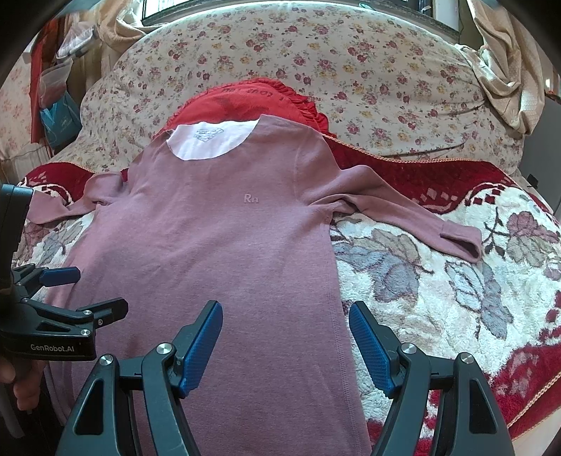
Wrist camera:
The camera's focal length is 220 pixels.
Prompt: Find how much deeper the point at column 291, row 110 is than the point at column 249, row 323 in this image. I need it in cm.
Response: 20 cm more distance.

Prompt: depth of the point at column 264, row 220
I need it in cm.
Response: Looks like 27 cm.

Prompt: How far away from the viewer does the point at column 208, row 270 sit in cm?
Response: 20 cm, roughly.

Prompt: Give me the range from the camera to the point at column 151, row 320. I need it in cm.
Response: Around 15 cm.

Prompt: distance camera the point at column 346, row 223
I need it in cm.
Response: 29 cm or so.

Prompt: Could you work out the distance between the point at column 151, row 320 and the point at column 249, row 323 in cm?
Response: Around 9 cm.

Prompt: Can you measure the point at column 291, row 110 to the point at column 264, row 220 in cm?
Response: Approximately 24 cm.

